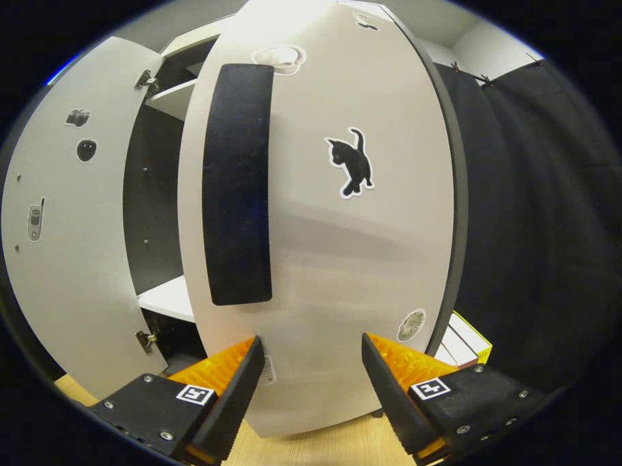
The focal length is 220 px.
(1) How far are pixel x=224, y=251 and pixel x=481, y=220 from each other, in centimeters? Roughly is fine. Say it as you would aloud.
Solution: seventy centimetres
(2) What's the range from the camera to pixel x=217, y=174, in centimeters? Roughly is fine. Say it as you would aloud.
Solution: ten centimetres
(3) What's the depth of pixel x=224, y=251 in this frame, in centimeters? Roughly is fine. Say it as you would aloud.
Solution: eleven centimetres
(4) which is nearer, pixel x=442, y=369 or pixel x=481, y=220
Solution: pixel x=442, y=369
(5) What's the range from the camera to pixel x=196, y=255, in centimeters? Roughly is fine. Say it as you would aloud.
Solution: eleven centimetres
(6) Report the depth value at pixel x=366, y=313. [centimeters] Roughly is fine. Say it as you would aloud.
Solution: fifteen centimetres
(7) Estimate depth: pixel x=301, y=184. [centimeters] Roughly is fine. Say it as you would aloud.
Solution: thirteen centimetres
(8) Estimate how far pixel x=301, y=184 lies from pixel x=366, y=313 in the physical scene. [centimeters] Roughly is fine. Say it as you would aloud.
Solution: eleven centimetres
